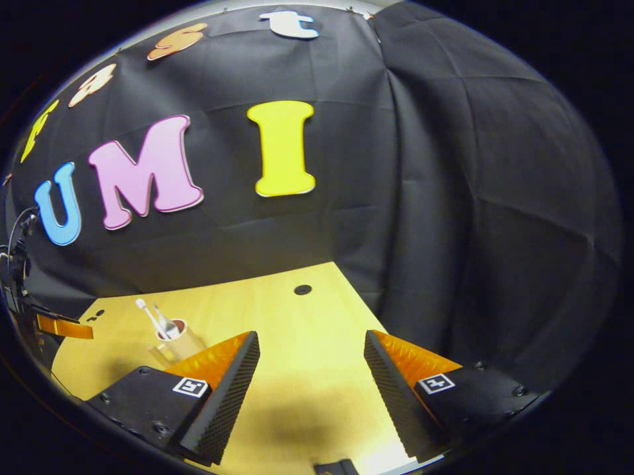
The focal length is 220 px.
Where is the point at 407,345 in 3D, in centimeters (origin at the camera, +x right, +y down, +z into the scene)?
(5.7, 7.5, 10.7)

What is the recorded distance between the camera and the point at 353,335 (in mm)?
395

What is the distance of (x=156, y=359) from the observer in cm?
31.3

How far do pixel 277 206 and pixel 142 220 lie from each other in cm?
41.9

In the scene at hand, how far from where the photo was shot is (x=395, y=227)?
2.095 feet

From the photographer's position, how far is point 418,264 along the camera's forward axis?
58.1 centimetres

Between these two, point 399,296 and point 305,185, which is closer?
point 305,185

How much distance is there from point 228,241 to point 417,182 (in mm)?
581

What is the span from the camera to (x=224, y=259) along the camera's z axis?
62.6 centimetres

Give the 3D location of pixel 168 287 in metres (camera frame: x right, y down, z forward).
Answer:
(-0.539, 0.205, 0.614)

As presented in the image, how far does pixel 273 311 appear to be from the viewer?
506mm

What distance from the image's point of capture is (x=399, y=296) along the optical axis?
65.6 cm

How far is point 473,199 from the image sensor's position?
40.5 centimetres

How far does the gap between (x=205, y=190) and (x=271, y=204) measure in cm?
19.3

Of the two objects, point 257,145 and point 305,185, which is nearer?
point 257,145

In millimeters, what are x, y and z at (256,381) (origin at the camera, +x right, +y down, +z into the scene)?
(-107, 297, 291)

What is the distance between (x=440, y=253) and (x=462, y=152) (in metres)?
0.32

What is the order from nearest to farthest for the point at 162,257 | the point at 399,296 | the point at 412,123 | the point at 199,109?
the point at 199,109, the point at 412,123, the point at 162,257, the point at 399,296

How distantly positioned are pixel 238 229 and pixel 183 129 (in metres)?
0.37

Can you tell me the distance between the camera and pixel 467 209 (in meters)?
0.43

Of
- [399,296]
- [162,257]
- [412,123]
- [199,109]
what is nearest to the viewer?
[199,109]

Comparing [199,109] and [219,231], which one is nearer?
[199,109]

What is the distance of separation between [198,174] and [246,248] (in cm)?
29.1
